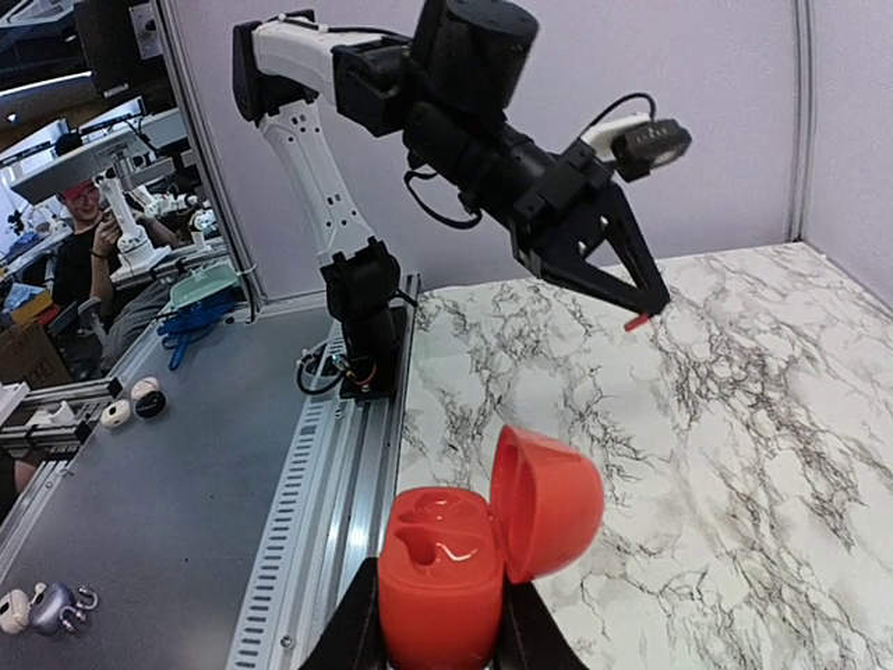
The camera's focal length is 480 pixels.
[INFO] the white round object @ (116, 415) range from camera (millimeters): 591
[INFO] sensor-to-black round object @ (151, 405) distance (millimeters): 603
